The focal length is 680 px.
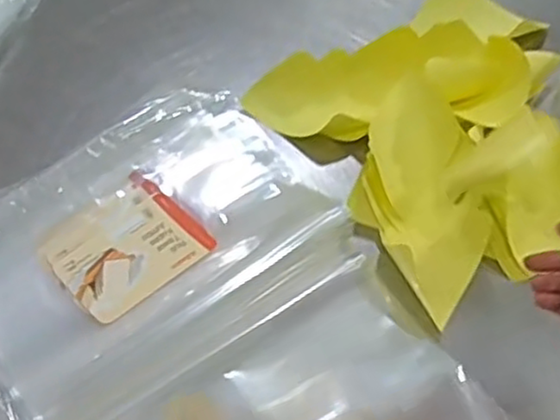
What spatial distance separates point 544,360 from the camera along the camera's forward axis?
24.20 inches

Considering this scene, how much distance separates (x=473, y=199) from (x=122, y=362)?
0.343 metres

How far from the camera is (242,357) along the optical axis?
572 mm

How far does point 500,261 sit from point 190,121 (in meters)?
0.313

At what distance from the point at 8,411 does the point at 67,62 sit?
0.409 meters

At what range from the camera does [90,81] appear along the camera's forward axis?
739 millimetres

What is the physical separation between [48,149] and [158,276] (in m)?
0.191

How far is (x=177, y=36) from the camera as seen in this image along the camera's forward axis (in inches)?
31.44

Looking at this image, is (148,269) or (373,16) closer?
(148,269)

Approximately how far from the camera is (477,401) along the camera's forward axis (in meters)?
0.578

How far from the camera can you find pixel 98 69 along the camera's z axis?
2.474ft

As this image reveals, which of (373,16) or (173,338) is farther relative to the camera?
(373,16)

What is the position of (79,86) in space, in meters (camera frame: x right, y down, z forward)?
(-0.219, -0.135, 0.732)

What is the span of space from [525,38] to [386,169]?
25.3cm

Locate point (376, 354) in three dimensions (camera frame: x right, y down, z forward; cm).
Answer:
(7.9, 12.4, 59.5)

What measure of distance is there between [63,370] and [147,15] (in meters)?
0.462

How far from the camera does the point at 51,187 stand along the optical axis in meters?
0.610

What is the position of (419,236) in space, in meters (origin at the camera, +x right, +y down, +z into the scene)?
(0.123, 0.027, 0.664)

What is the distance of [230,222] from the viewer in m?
0.628

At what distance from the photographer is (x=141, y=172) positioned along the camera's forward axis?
649 millimetres
